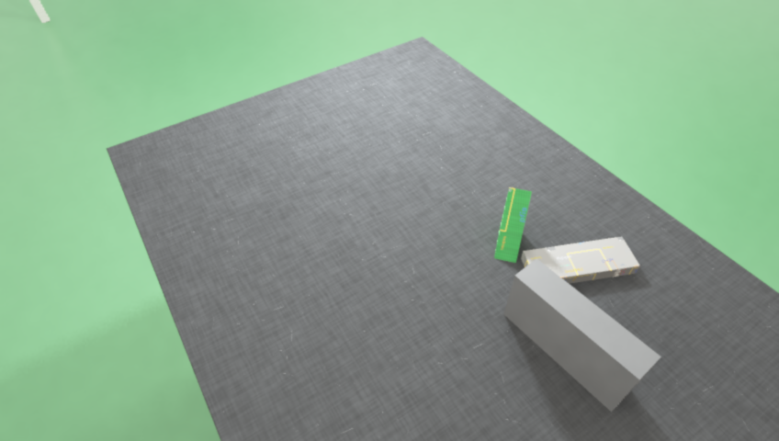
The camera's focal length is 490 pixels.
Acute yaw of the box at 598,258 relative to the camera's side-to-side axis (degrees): 9°
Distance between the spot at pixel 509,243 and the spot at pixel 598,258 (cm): 15.9 cm
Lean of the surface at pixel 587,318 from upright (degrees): 90°
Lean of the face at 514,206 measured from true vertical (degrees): 36°
